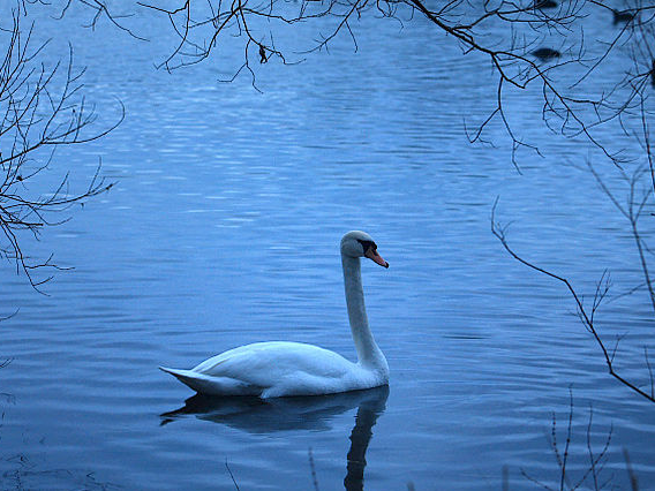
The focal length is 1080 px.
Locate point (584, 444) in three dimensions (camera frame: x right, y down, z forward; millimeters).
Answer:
(1648, 1277, 6936)

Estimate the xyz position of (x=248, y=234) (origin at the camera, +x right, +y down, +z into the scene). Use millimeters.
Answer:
(-955, -133, 13021)

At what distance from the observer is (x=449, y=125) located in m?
20.5

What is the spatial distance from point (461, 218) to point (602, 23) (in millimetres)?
26187

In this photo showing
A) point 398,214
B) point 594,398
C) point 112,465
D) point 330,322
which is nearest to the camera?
point 112,465

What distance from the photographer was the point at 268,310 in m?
10.1

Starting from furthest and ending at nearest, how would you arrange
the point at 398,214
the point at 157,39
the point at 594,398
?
1. the point at 157,39
2. the point at 398,214
3. the point at 594,398

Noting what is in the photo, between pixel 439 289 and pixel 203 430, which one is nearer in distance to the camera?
pixel 203 430

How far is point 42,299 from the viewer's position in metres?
10.4

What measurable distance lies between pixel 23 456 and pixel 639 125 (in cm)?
1525

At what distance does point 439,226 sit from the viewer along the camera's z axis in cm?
1346

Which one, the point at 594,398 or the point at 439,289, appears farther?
the point at 439,289

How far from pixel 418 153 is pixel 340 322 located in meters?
8.48

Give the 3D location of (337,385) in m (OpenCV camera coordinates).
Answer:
(0.07, 1.04, 7.99)

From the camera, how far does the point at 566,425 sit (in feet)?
23.2

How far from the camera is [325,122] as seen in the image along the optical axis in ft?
68.4

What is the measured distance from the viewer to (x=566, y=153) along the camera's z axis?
17.8 m

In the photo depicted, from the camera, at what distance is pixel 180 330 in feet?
31.3

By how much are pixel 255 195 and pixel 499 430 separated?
27.8 ft

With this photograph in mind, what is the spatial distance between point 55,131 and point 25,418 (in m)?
11.9

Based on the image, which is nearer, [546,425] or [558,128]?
[546,425]

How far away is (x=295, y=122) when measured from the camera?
20.9 metres

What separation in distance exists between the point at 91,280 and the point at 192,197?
4055 mm
